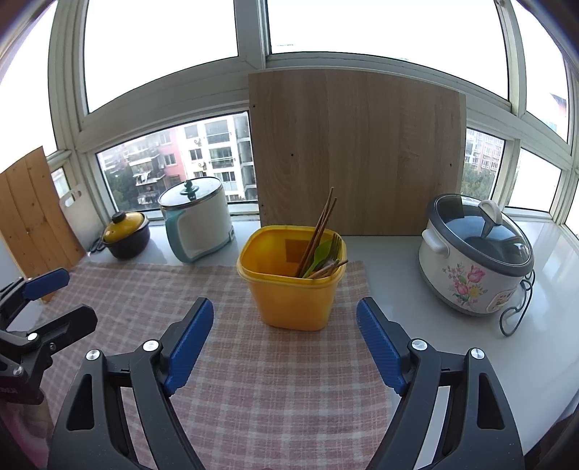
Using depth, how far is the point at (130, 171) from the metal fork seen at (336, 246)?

Roughly 744 mm.

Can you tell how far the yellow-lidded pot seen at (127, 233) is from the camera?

Roughly 500 mm.

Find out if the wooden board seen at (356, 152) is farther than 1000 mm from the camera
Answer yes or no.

No.

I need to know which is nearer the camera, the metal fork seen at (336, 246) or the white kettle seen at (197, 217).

The metal fork.

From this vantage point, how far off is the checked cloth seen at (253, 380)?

Roughly 283 mm.

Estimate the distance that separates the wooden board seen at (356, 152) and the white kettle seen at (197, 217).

Roughly 383 mm.

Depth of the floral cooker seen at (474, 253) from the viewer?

Roughly 251 mm.

